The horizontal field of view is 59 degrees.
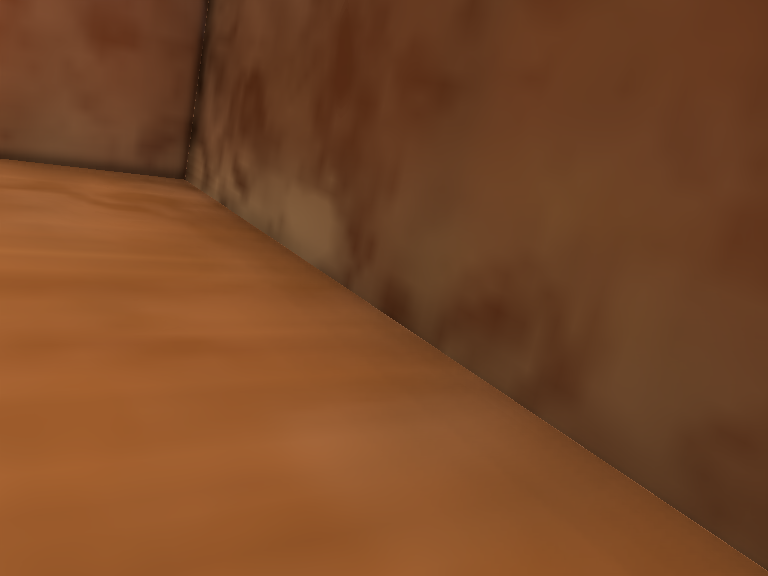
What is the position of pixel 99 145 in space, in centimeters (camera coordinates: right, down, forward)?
(-12.1, -6.1, 29.2)

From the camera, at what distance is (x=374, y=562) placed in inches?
3.25

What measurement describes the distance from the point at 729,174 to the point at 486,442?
0.193ft

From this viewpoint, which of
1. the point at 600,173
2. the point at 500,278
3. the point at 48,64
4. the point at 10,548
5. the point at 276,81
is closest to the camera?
the point at 10,548

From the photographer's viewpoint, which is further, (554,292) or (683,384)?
(554,292)

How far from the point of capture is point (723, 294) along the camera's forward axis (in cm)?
10.7

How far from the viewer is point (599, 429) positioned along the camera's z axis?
4.95 inches

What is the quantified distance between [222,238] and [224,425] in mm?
124

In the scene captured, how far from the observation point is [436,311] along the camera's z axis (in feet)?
0.542

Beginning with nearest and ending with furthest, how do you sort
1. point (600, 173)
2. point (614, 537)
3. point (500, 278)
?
point (614, 537)
point (600, 173)
point (500, 278)

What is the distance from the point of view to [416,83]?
174 millimetres

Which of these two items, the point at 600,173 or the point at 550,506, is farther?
the point at 600,173

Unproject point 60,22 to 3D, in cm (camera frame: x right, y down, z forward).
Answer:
(-12.7, -10.4, 26.9)

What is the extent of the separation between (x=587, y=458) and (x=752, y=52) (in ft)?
0.235

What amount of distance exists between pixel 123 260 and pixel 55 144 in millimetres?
136

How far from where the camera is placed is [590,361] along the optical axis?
0.419ft

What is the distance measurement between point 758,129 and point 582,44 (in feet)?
0.132

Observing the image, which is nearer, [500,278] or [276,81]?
[500,278]

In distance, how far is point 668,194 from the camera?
11.5cm

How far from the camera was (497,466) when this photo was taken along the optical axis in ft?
0.369

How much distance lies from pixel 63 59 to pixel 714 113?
9.95 inches

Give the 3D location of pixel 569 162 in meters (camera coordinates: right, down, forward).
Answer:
(0.036, -0.024, 0.133)

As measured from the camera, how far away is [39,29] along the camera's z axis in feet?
0.873
